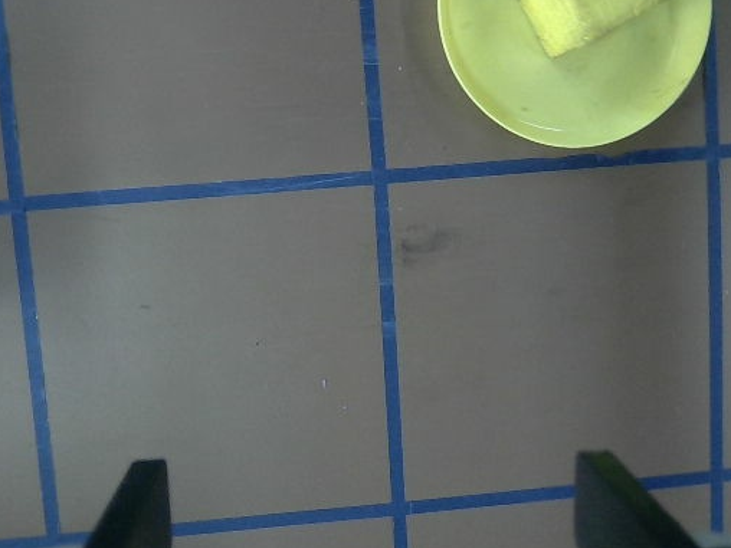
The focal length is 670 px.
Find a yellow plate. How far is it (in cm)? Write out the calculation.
Pixel: (590, 97)
Opposite edges: (438, 12), (710, 12)
Span in the image = 710 − 438 = 272 px
Actual span ≈ 18.4 cm
Depth = focal length × actual span / span in the image = 670 × 18.4 / 272 = 45.3 cm
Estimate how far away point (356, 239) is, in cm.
45.9
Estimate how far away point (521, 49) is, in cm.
45.1
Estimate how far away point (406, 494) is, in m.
0.479
